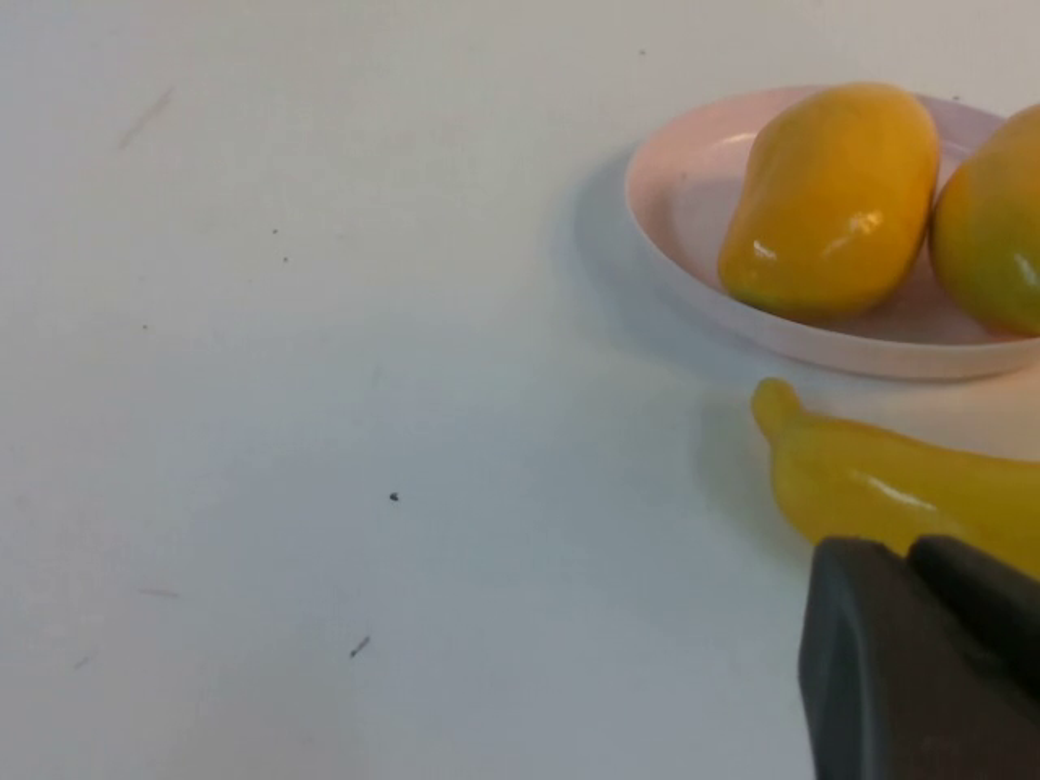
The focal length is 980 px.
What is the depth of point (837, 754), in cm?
10.3
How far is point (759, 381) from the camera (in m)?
0.320
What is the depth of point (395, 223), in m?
0.400
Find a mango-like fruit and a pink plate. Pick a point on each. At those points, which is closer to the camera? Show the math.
Mango-like fruit: pixel (829, 226), depth ≈ 30.7 cm
Pink plate: pixel (684, 174), depth ≈ 40.9 cm
Depths: 30.7 < 40.9
Answer: mango-like fruit
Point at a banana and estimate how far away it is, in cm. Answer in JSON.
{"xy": [850, 478], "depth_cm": 24.6}
